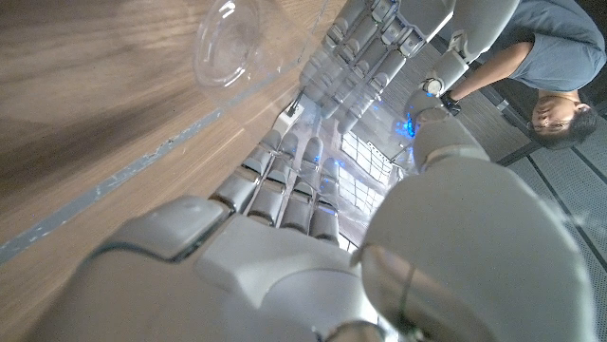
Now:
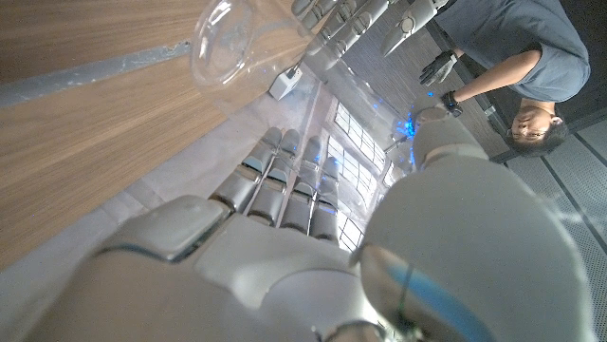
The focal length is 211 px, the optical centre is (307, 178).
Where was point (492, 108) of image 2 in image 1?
[505, 102]
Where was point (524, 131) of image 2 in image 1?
[545, 123]
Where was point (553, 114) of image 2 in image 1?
[578, 101]
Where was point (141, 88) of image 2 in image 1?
[125, 199]
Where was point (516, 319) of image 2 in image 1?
on the gripper
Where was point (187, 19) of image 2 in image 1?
[165, 122]
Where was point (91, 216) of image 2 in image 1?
hidden
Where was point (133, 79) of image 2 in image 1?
[112, 197]
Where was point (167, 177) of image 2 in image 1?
hidden
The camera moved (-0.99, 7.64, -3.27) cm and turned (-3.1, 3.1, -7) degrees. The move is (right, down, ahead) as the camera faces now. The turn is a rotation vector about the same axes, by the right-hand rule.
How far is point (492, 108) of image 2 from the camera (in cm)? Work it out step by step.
In image 1: (505, 102)
Lens distortion: small, but non-square pixels can throw off triangulation
Depth by eye: about 170.5 cm
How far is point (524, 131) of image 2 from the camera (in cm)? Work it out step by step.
In image 1: (545, 123)
Lens distortion: small
With the camera's turn undone = (545, 123) rotated by (3.1, -3.1, 7) degrees = (528, 142)
Disparity in y = 142 - 131 = 11 px
Pixels from centre = 142 - 178 = -36 px
Depth = (focal length * move down - pixels from centre * move ahead) / disparity = (211 * 7.64 - (-36) * (-3.27)) / 11 = (1612.04 - 117.72) / 11 = 1494.32 / 11 = 135.8 cm
